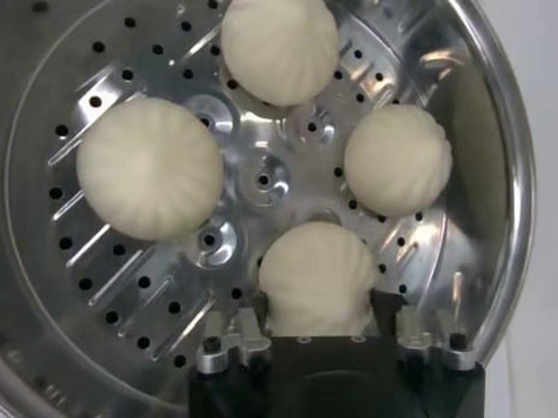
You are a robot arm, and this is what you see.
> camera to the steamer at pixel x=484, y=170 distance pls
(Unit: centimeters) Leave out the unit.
23.4
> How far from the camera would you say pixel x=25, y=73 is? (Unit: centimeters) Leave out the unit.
21.3
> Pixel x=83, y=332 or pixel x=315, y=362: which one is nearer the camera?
pixel x=315, y=362
